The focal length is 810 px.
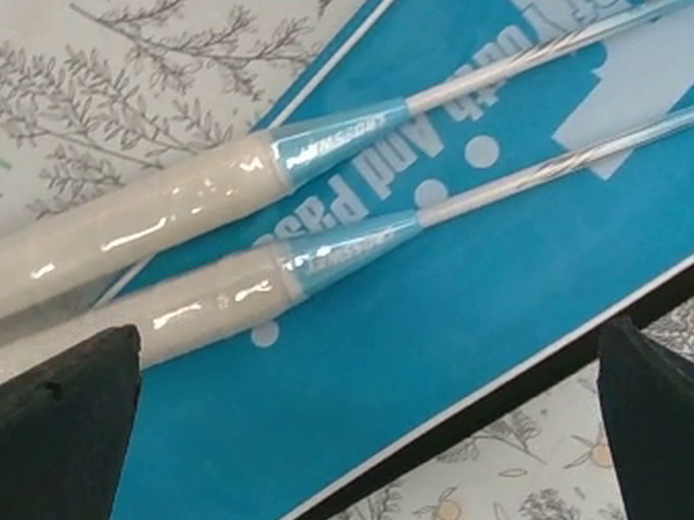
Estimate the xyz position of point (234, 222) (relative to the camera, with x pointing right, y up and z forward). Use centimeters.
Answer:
(-4.0, 1.4, 28.7)

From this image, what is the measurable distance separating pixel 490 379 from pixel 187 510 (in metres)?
0.12

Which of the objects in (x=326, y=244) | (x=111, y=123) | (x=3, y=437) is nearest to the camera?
(x=3, y=437)

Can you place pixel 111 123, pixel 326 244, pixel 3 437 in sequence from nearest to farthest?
pixel 3 437
pixel 326 244
pixel 111 123

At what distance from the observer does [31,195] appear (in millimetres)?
308

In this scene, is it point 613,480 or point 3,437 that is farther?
point 613,480

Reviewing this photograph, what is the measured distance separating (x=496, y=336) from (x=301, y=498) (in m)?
0.09

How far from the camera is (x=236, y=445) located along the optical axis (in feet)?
0.94

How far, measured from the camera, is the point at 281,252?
0.27 m

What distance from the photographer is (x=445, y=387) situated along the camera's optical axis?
0.938 feet

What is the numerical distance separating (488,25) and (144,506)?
21.1 centimetres

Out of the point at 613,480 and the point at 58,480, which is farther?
the point at 613,480

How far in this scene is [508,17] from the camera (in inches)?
11.28

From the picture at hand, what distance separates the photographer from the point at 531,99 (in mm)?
286

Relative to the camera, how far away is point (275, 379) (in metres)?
0.29

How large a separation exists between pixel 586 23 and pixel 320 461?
0.602ft

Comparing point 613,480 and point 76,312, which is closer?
point 76,312

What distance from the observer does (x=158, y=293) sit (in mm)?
276

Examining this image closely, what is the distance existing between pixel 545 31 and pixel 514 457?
16.4 cm

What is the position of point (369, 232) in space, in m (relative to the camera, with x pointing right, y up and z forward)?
(0.008, 0.010, 0.275)

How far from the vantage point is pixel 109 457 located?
5.36 inches

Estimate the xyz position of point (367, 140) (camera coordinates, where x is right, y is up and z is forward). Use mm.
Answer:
(7, 41, 276)

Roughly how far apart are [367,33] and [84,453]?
0.20 m
